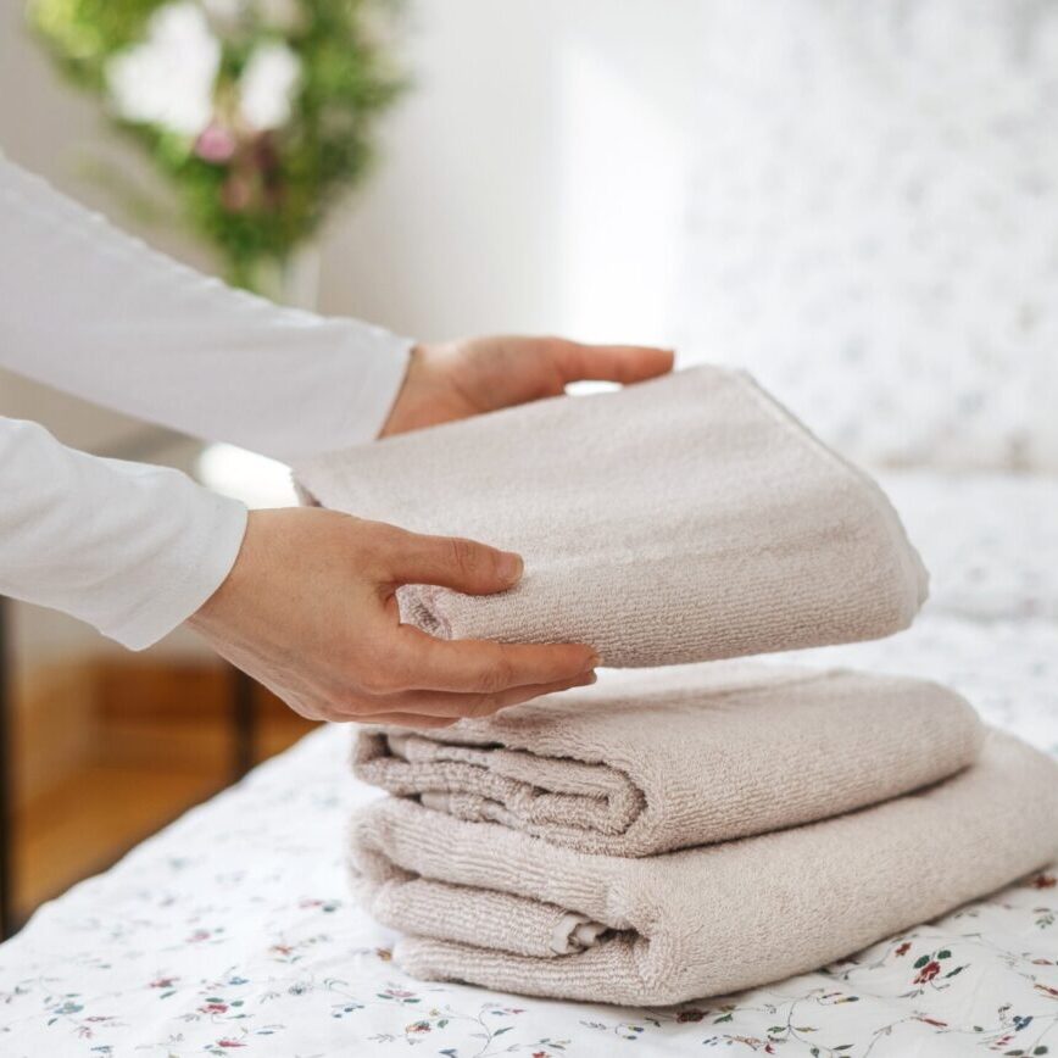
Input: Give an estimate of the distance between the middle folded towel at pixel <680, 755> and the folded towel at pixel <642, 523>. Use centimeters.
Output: About 10.6 cm.
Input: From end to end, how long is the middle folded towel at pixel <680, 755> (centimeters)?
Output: Approximately 26.5 cm.
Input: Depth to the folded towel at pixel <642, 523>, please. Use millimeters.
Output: 973 mm or so.
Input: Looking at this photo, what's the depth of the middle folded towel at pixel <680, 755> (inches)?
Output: 36.5 in from the camera.
